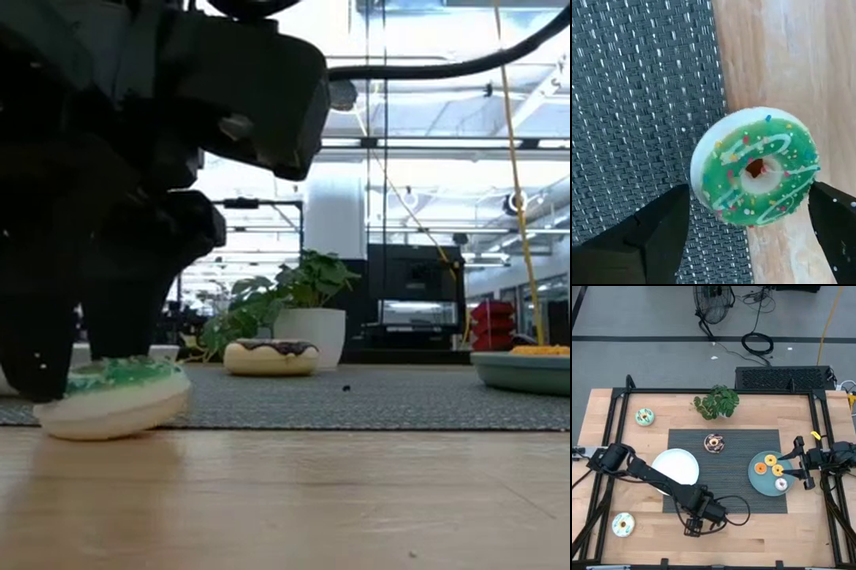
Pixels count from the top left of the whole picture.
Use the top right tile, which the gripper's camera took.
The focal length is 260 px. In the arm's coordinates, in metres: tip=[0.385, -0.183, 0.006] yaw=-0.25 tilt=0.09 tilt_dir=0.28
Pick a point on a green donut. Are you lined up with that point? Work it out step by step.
Green donut: at (754, 165)
Spot straight below the gripper: (746, 189)
Error right in the picture ≈ 0.002 m
Error up in the picture ≈ 0.013 m
Picture right, in the arm's axes = (cos(yaw), sin(yaw)) = (cos(-0.25), sin(-0.25)) = (0.969, -0.247)
Picture up, in the arm's axes = (-sin(yaw), cos(yaw)) = (0.247, 0.969)
Move = error right × picture right + error up × picture up = 0.002 × (0.969, -0.247) + 0.013 × (0.247, 0.969) = (0.005, 0.012) m
Target = tip + move = (0.385, -0.183) + (0.005, 0.012) = (0.390, -0.171) m
Distance to move = √(0.005² + 0.012²) = 0.013 m
Lined up (within 0.02 m)? 0.013 < 0.02, so yes
